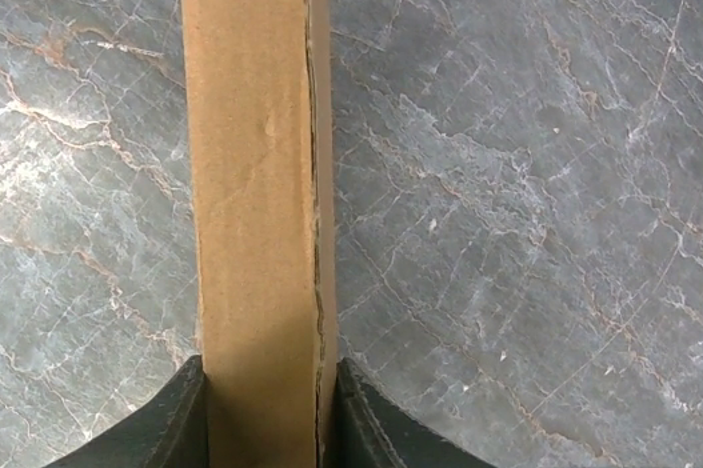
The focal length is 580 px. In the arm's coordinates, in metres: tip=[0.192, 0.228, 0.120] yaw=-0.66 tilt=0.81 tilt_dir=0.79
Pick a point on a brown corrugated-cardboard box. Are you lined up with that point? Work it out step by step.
Brown corrugated-cardboard box: pixel (256, 24)
Where the gripper would land if it went straight down: (273, 367)
Error right in the image ≈ -0.008 m
Error up in the image ≈ 0.075 m
Image right, in the arm's axes = (cos(yaw), sin(yaw)) = (cos(-0.66), sin(-0.66)) = (0.790, -0.613)
Image up, in the arm's axes = (-sin(yaw), cos(yaw)) = (0.613, 0.790)
Move = error right × image right + error up × image up = -0.008 × (0.790, -0.613) + 0.075 × (0.613, 0.790) = (0.040, 0.064) m
Target = tip + move = (0.192, 0.228) + (0.040, 0.064) = (0.232, 0.292) m
Length of the move = √(0.040² + 0.064²) = 0.075 m
Lined up (within 0.02 m)? 0.075 ≥ 0.02, so no
